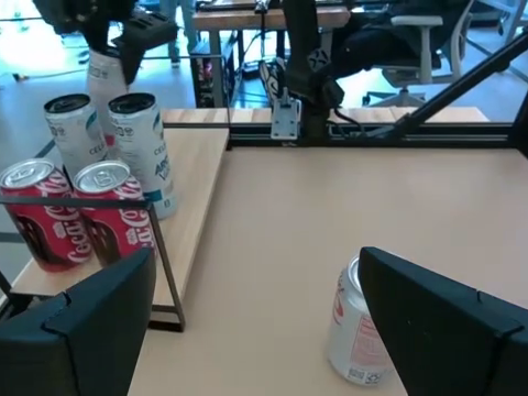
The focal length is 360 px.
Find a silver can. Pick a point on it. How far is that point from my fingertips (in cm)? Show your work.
Where the fingertips would meet: pixel (257, 263), depth ~ 11.0 cm
Silver can: pixel (70, 111), depth ~ 40.5 cm
Forward = object depth - fingertip depth = 40.5 - 11.0 = 29.5 cm
Right of the fingertips ~ -18.6 cm
Down from the fingertips ~ -12.2 cm
Distance = sqrt(forward**2 + right**2 + down**2) = sqrt(29.5**2 + (-18.6)**2 + (-12.2)**2) = 36.9 cm
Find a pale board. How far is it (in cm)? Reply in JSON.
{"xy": [195, 144], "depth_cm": 64.8}
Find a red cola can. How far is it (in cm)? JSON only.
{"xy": [48, 224], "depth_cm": 37.2}
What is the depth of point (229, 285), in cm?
44.8
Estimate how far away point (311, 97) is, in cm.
63.6
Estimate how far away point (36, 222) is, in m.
0.366
